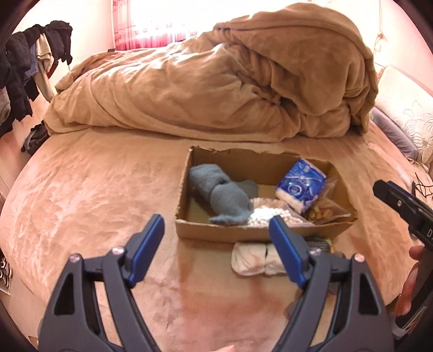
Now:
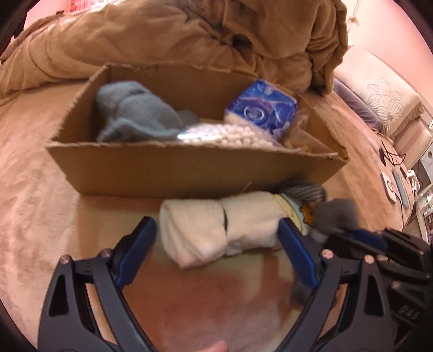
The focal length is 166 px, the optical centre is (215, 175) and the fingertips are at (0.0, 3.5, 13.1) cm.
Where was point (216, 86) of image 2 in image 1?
[270, 163]
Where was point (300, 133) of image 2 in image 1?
[325, 201]
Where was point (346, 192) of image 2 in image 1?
[362, 237]
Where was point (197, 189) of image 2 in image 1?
[256, 240]
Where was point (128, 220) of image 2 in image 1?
[213, 256]
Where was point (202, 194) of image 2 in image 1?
[258, 241]
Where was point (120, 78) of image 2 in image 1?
[203, 160]
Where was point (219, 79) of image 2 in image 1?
[273, 159]
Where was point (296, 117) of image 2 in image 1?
[324, 187]
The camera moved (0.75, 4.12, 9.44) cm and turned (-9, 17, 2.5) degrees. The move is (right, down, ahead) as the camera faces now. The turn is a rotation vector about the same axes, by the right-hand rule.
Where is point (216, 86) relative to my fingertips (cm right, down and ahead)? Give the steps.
In image 1: (270, 163)
Lens distortion: too large to triangulate
Depth by eye ≈ 17.3 cm
Right of the camera ≈ 0.1 cm
Down from the camera ≈ -10.3 cm
From the fingertips = (right, down, depth) - fingertips = (0.1, -10.3, 17.3) - (0.0, 3.5, 13.1) = (0.1, -13.8, 4.2) cm
Between the fingers? no
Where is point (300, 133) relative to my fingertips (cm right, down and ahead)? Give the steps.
In image 1: (325, 201)
Lens distortion: too large to triangulate
Depth by eye ≈ 15.4 cm
Right of the camera ≈ 8.9 cm
Down from the camera ≈ -4.3 cm
From the fingertips = (right, down, depth) - fingertips = (8.9, -4.3, 15.4) - (0.0, 3.5, 13.1) = (8.9, -7.8, 2.3) cm
Between the fingers? no
